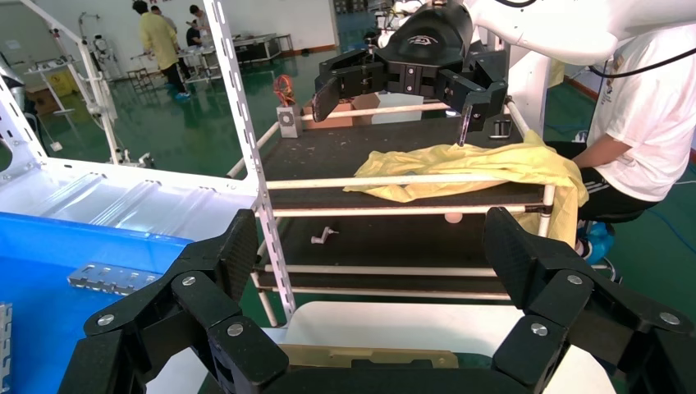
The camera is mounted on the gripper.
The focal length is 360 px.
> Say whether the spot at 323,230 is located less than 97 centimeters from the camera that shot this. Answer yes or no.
No
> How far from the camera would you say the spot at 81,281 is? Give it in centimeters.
45.4 centimeters
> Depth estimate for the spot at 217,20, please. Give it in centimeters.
52.8 centimeters
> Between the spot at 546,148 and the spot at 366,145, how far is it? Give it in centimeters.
66.7 centimeters
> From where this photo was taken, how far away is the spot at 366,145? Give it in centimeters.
149.6 centimeters
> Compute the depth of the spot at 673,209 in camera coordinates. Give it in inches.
84.2 inches
